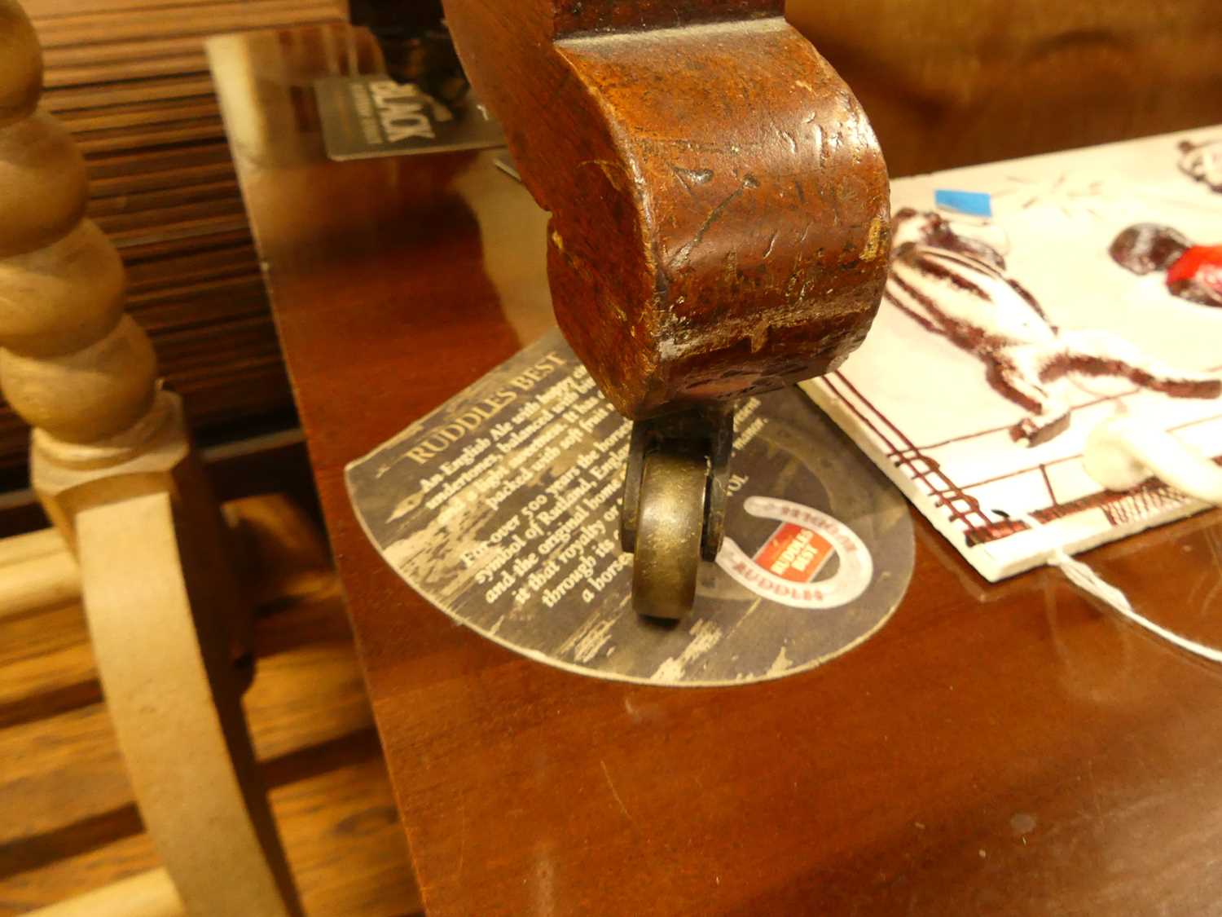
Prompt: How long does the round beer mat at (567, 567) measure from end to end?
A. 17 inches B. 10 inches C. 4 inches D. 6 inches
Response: C

